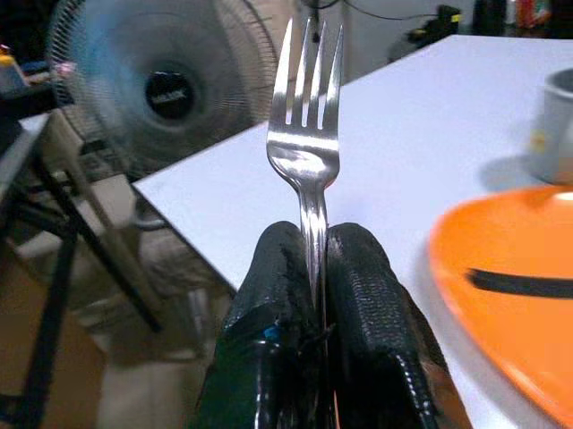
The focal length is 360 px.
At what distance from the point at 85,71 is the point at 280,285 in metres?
0.77

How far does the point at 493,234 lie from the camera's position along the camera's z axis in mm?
261

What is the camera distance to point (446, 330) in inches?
8.46

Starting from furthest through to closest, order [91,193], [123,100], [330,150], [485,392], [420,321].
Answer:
[91,193] → [123,100] → [485,392] → [330,150] → [420,321]

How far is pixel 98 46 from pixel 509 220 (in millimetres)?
718

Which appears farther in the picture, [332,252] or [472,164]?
[472,164]

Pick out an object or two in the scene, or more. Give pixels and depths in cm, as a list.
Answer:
- orange plate [510, 303]: 21.8 cm
- fork [308, 134]: 12.5 cm

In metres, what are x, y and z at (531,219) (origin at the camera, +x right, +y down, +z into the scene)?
(0.182, 0.007, 0.269)

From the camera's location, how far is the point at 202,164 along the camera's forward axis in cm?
44.2

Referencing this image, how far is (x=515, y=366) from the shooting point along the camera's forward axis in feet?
0.58

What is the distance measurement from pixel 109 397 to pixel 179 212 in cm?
81.3

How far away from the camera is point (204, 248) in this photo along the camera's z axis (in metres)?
0.31

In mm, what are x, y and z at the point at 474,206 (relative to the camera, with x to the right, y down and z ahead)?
(143, -3, 276)

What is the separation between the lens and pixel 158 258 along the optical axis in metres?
0.78

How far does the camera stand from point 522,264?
0.24 meters

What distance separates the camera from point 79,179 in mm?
954

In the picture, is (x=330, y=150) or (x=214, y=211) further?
(x=214, y=211)

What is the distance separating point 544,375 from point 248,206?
0.26m
